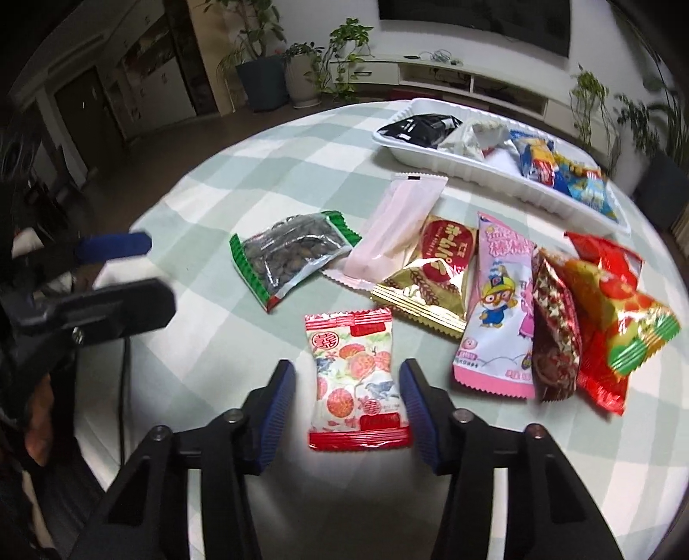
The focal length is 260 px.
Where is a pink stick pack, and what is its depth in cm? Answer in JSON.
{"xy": [396, 228], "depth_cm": 15.7}
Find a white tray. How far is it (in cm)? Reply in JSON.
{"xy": [495, 172], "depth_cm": 16.7}
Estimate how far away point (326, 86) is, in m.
1.483
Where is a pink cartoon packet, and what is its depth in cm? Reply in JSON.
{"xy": [500, 306], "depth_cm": 11.1}
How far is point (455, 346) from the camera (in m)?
0.125
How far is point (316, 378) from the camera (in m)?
0.123
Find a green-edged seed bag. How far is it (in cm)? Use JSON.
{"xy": [289, 259], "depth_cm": 15.1}
